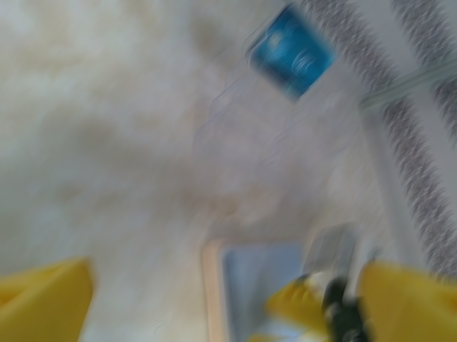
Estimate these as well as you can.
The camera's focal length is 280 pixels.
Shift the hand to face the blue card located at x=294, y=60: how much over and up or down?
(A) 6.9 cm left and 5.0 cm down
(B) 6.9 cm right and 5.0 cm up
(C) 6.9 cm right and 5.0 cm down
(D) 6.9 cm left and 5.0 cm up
(B) 6.9 cm right and 5.0 cm up
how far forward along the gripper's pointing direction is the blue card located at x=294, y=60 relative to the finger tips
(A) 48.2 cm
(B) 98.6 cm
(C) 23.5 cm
(C) 23.5 cm
